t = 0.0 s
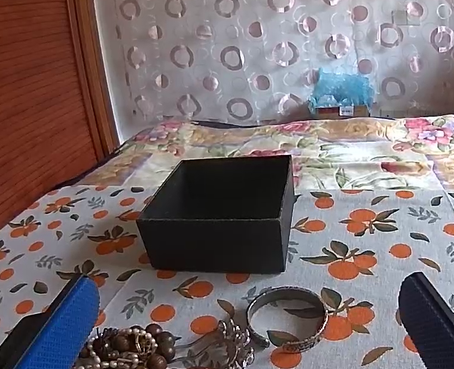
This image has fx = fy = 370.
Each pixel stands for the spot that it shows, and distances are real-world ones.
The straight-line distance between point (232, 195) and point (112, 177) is 85.7 cm.
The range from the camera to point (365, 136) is 131.3 cm.
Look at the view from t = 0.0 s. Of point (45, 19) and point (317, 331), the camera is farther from point (45, 19).
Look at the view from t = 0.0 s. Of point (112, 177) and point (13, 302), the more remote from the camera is point (112, 177).
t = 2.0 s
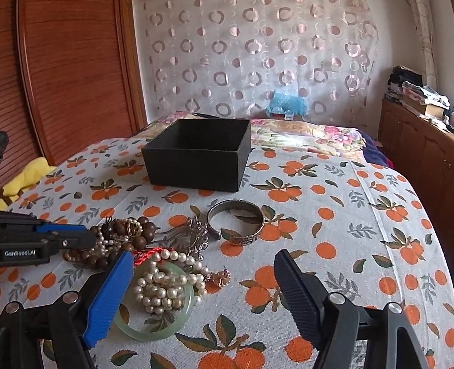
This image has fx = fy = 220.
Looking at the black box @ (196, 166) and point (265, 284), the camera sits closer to point (265, 284).
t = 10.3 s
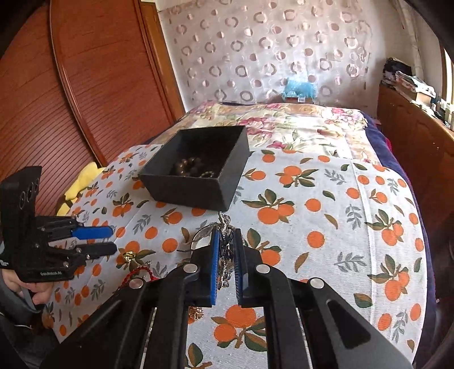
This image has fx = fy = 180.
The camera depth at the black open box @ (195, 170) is 28.2 cm.
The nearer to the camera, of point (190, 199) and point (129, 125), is point (190, 199).
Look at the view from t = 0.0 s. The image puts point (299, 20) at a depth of 193.7 cm.
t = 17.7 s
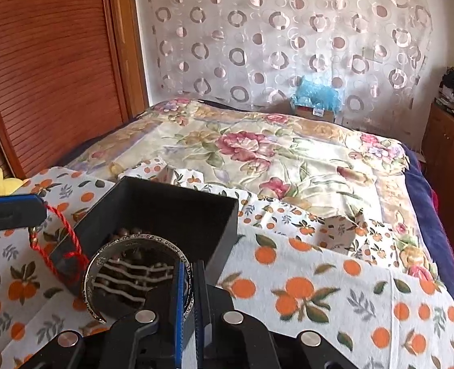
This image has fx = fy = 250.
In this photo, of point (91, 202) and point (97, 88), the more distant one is point (97, 88).
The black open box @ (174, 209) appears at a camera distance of 24.1 cm.
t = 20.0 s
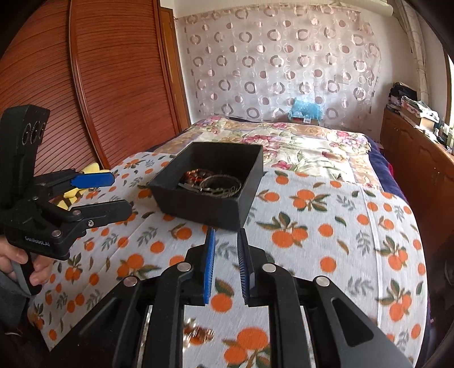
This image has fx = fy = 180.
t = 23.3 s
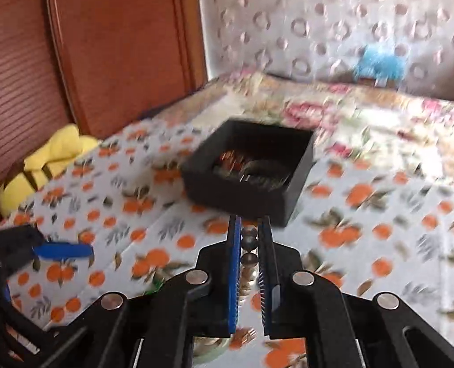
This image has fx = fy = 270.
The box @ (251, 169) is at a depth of 34.1 cm.
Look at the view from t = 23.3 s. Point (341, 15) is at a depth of 156.5 cm.
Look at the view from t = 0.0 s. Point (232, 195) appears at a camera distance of 41.6 cm.
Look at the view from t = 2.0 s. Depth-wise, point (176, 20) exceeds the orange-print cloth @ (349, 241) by 150.9 cm.
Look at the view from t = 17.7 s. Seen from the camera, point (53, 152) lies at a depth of 86.0 cm.
